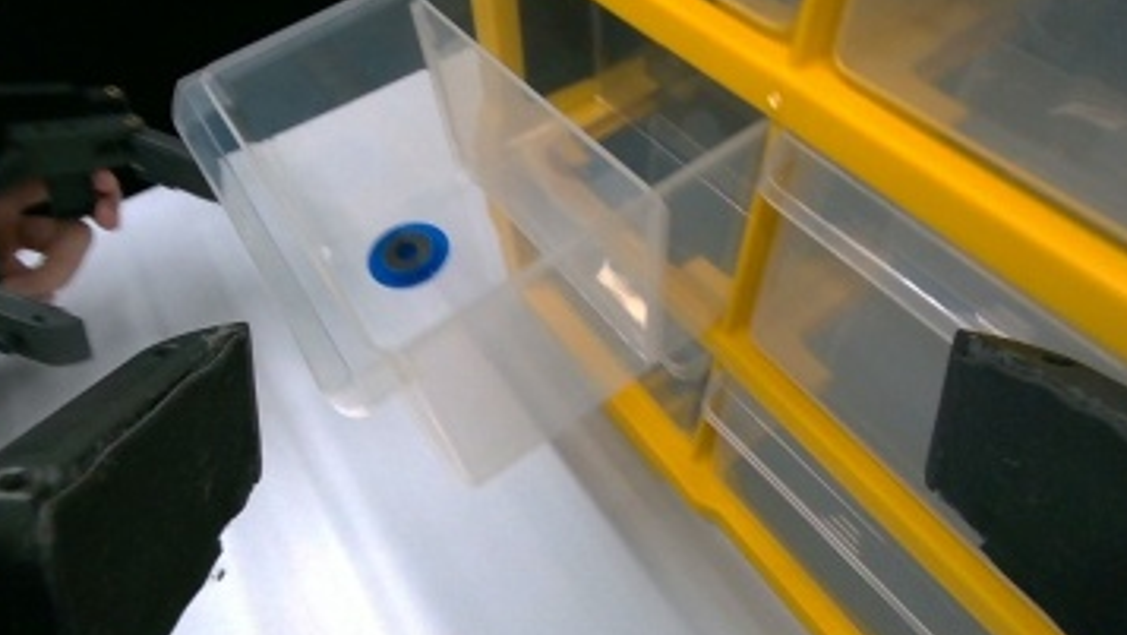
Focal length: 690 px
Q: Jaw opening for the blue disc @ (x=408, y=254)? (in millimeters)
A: Approx. 27 mm.
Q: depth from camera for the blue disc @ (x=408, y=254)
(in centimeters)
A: Approx. 24 cm.
